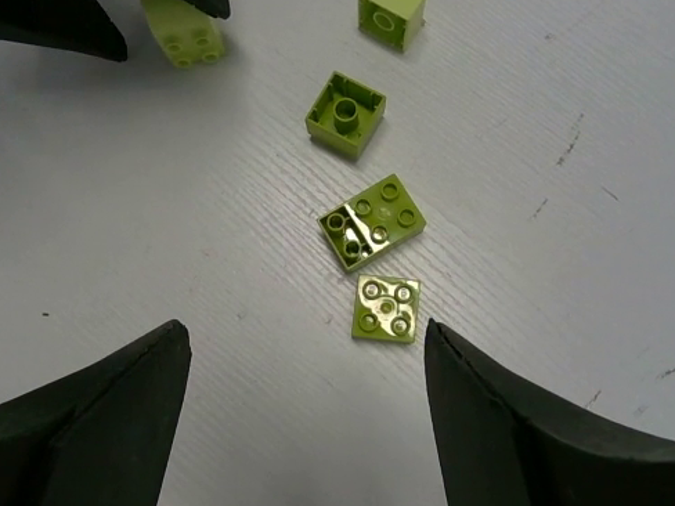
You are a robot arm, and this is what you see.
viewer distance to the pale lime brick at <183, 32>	291 mm.
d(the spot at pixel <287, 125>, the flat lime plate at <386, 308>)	120 mm.
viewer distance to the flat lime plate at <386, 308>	277 mm.
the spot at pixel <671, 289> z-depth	287 mm.
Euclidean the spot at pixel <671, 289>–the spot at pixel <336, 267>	178 mm.
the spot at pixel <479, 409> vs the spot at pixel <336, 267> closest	The spot at pixel <479, 409>.
